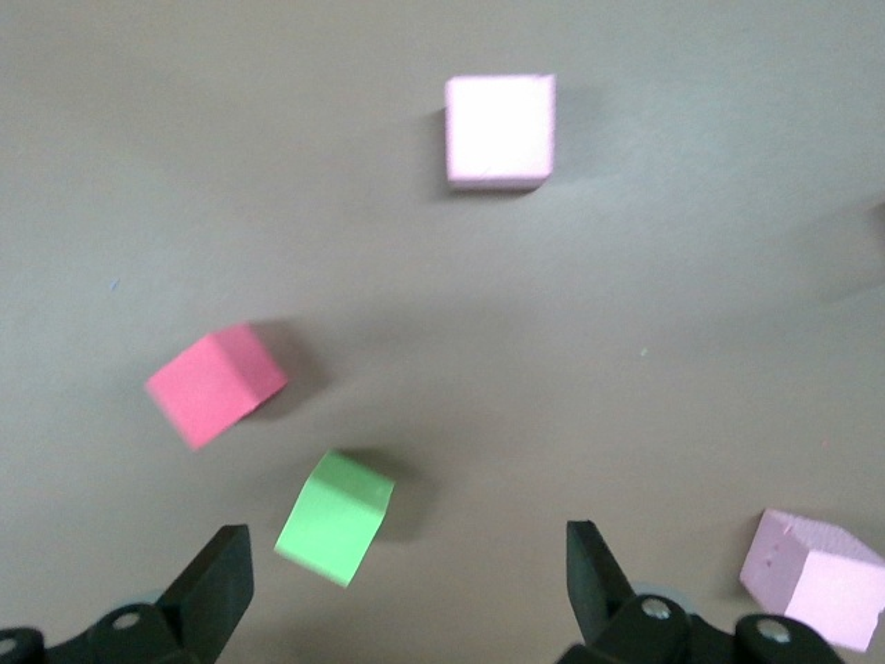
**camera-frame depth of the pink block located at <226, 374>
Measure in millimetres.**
The pink block located at <226, 374> sits about 367 mm away.

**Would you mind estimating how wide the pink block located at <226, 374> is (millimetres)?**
It measures about 82 mm.

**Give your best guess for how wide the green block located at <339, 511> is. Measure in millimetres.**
I'd estimate 60 mm.

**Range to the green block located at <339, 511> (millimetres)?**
Its depth is about 377 mm.

